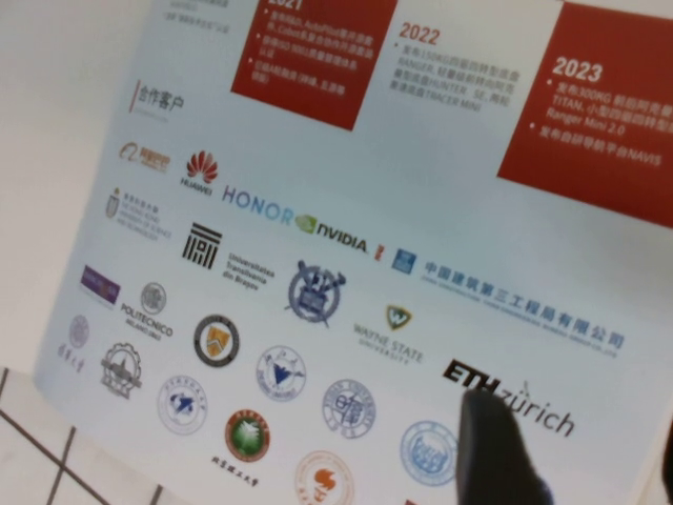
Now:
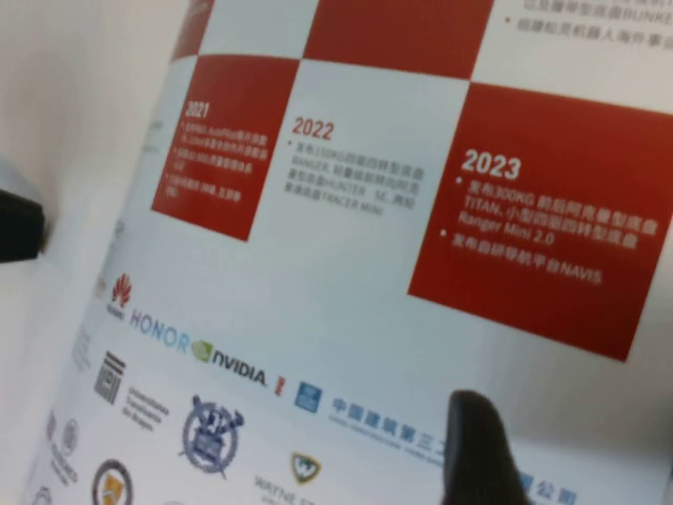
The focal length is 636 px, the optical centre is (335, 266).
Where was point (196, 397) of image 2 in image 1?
[301, 262]
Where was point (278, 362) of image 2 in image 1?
[377, 232]
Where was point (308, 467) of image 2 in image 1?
[400, 316]
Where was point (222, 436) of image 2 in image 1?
[325, 293]
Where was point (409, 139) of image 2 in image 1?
[504, 45]
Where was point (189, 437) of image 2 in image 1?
[295, 294]
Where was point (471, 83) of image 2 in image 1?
[565, 3]
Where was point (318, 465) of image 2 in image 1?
[409, 315]
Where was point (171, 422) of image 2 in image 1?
[277, 282]
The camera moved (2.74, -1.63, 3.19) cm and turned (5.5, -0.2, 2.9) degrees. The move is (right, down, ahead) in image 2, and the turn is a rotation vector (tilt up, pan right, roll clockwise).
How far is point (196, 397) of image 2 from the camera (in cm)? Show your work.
Same point in image 1: (301, 262)
Lens distortion: small
With the camera's turn undone = (301, 262) rotated by (-5.5, 0.2, -2.9) degrees = (304, 325)
Parallax in x = 304 − 196 = 108 px
Pixels from centre = 304 − 335 = -31 px
Depth = (focal length × move right − pixels from centre × move ahead) / parallax = (636 × 2.74 − (-31) × 3.19) / 108 = (1742.64 − (-98.89)) / 108 = 1841.53 / 108 = 17.1 cm
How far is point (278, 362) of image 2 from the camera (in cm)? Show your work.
Same point in image 1: (377, 232)
Lens distortion: small
With the camera's turn undone = (377, 232) rotated by (-5.5, 0.2, -2.9) degrees = (379, 291)
Parallax in x = 379 − 278 = 101 px
Pixels from centre = 379 − 335 = 44 px
Depth = (focal length × move right − pixels from centre × move ahead) / parallax = (636 × 2.74 − 44 × 3.19) / 101 = (1742.64 − 140.36) / 101 = 1602.28 / 101 = 15.9 cm
